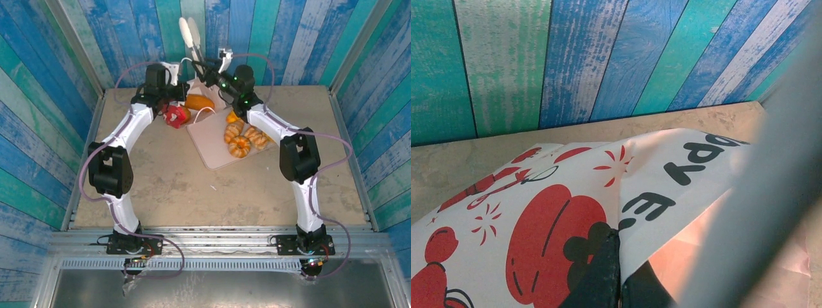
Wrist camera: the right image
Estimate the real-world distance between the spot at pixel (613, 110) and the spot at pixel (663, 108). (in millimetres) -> 128 millimetres
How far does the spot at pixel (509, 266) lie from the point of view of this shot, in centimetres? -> 13.6 centimetres
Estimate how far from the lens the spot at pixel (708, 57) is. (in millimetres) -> 470 millimetres
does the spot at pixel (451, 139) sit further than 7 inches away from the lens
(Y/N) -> Y
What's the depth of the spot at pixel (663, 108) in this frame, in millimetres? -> 550 millimetres
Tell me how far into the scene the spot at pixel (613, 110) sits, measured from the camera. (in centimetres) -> 48.2 centimetres
